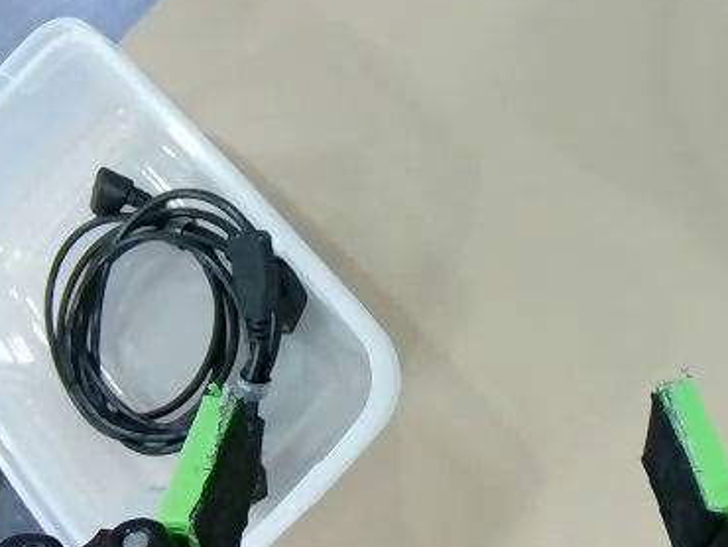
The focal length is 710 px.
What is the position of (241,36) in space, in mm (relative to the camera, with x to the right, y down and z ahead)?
(-95, -176, 512)

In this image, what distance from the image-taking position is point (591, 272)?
42.5 cm

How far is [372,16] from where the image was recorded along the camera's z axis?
0.491m

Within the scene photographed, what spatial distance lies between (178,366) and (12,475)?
13.8cm

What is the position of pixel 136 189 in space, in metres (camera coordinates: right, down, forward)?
(-0.152, -0.053, 0.459)

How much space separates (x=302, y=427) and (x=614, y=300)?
0.210m

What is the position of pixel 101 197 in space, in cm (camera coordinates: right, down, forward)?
(-17.7, -4.8, 45.6)

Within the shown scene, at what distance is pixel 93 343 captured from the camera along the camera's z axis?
0.457 meters

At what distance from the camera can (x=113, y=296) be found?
483 millimetres

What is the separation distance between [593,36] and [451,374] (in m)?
0.247

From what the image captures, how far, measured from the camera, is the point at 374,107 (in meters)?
0.477

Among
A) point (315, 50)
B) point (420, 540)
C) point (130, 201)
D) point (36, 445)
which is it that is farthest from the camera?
point (315, 50)

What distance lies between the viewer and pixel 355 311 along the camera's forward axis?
34.1cm

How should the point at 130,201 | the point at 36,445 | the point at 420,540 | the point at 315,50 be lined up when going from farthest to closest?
the point at 315,50 > the point at 130,201 > the point at 420,540 > the point at 36,445

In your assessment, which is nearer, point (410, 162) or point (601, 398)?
point (601, 398)

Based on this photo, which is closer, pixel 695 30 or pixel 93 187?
pixel 695 30

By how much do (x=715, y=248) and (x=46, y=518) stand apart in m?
0.427

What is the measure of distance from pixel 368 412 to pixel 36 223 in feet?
1.042

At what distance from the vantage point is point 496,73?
0.461 m

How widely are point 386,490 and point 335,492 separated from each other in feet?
0.108

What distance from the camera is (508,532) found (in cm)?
41.0

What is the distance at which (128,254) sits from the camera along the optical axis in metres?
0.485

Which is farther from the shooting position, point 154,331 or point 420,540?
point 154,331
